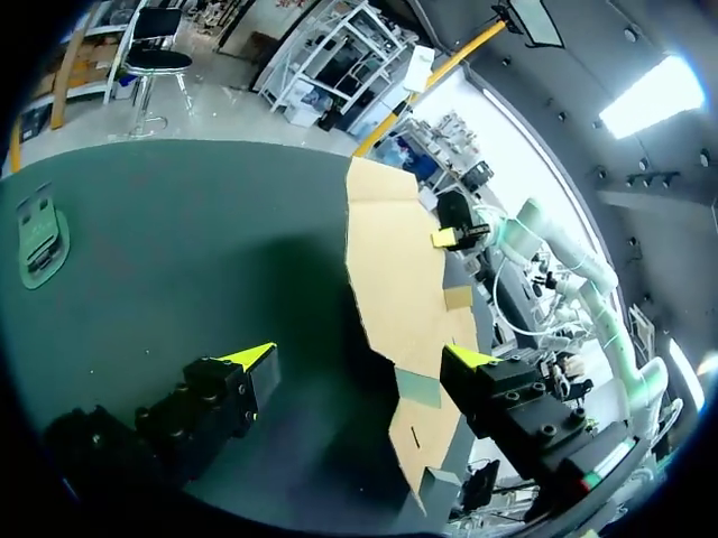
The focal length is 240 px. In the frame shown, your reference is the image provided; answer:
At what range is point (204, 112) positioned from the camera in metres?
1.498

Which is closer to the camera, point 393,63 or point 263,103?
point 263,103

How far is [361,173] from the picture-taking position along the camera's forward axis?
0.741 feet

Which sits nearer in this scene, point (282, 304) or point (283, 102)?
point (282, 304)

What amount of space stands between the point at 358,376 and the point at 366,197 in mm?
194

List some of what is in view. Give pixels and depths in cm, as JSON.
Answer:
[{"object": "box", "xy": [393, 257], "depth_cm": 25.5}]

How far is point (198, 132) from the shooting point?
52.30 inches

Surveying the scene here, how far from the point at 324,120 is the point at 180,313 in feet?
11.479

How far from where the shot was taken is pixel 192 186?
0.761ft

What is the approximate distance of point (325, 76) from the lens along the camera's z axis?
232.1 cm

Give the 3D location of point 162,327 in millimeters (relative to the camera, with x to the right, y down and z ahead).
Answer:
(-164, 54, 139)

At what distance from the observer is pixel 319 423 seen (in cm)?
18.3

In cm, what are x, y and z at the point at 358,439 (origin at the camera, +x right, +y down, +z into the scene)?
(-0.3, 18.2, 19.3)

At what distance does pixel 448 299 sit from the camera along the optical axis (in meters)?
0.358

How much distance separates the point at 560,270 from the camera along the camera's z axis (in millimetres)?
1631

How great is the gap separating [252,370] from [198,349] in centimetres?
12.4

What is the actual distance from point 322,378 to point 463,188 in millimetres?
4413

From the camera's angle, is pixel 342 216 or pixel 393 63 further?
pixel 393 63
